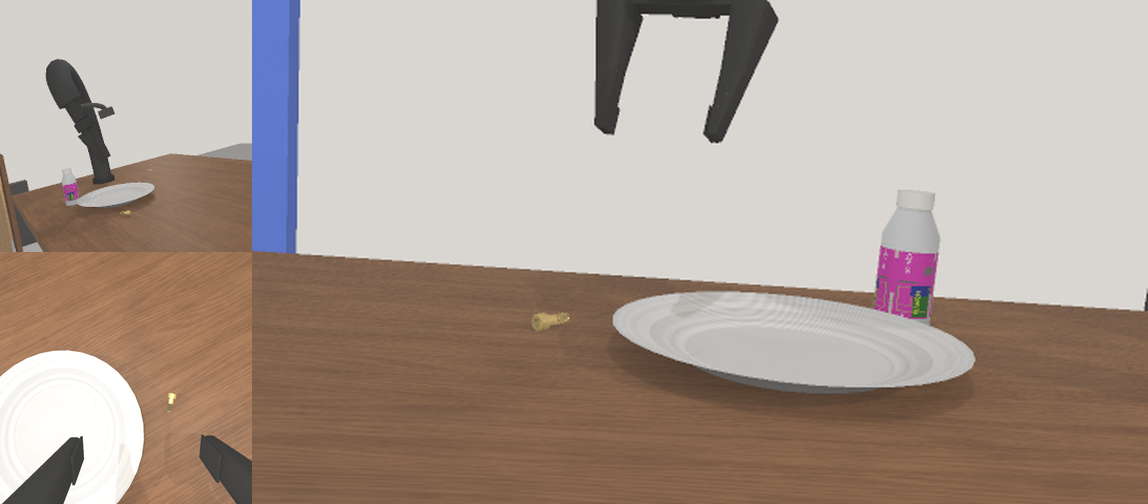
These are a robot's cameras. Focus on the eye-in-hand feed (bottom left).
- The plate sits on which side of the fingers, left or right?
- It's left for the plate.
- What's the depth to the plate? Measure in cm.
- It's roughly 25.3 cm from the lens.
